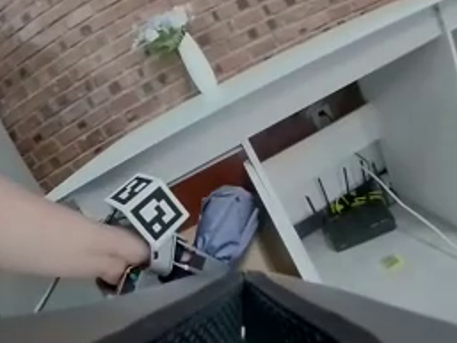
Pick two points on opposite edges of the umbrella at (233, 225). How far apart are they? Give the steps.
Actual span ≈ 9.1 cm
Opposite edges: (200, 217), (255, 231)
Span in the image = √((255 - 200)² + (231 - 217)²) = 57 px
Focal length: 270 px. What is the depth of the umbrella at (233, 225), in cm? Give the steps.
Distance = focal length · actual span / span in the image = 270 · 9.1 / 57 = 43.1 cm
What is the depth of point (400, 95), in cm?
74.8
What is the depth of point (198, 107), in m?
0.533
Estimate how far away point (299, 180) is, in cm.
97.9
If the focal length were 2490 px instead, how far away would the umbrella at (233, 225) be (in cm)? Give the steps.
Distance = focal length · actual span / span in the image = 2490 · 9.1 / 57 = 397.5 cm
